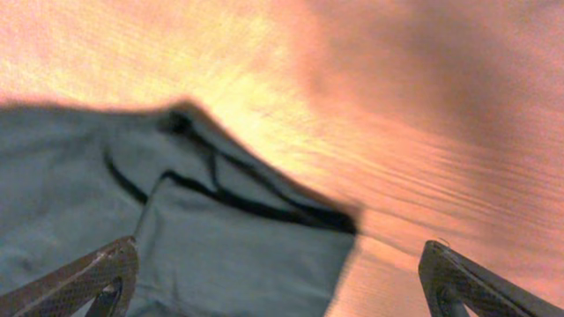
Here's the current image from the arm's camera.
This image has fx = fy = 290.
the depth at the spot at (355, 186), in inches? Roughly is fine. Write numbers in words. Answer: eleven inches
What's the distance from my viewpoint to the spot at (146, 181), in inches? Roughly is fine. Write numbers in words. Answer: ten inches
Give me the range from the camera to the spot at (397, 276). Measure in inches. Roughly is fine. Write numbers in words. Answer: eleven inches
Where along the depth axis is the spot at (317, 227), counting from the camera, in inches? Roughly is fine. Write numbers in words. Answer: ten inches
